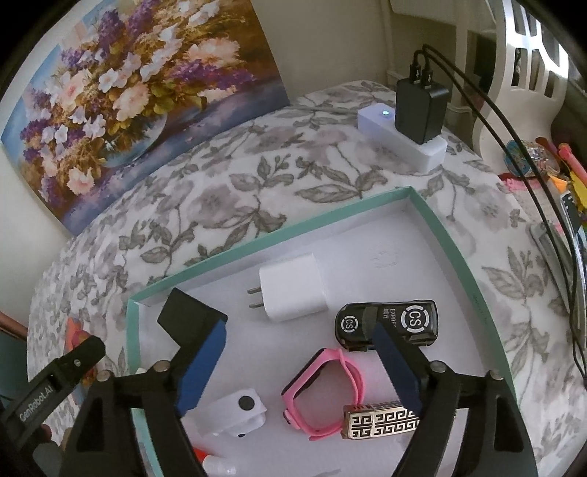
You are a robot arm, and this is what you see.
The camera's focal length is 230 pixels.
<question>how far away is the pink watch located at x=323, y=389 from the camera in this shot
(Unit: centimetres)</question>
<answer>approximately 14.0 cm</answer>
<question>Give your best guess for how wide the white plug charger located at x=294, y=294 is. (Unit: centimetres)</question>
<answer>approximately 4.3 cm</answer>
<question>Tell me the distance between the white plug charger located at x=294, y=294 and the gold-patterned lighter located at x=382, y=426. (Unit: centimetres)</question>
<answer>approximately 10.5 cm</answer>
<question>Depth comparison between the black adapter located at x=422, y=110 and the white power strip located at x=402, y=139: which is farther?</question>
<answer>the white power strip</answer>
